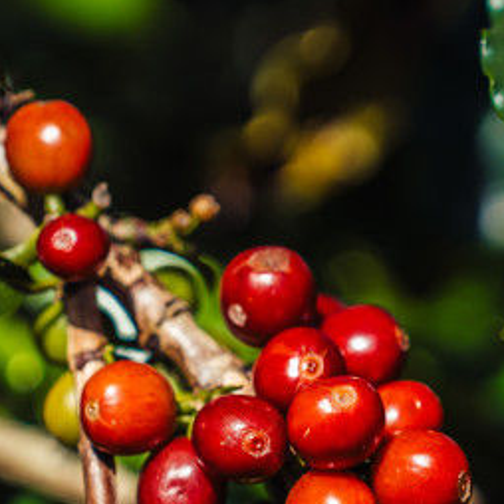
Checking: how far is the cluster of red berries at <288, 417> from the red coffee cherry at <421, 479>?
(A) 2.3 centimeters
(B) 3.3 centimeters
A
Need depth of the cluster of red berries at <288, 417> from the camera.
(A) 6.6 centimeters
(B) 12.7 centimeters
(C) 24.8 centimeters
C
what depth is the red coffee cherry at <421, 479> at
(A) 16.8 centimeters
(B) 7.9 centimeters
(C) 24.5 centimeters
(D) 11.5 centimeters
C
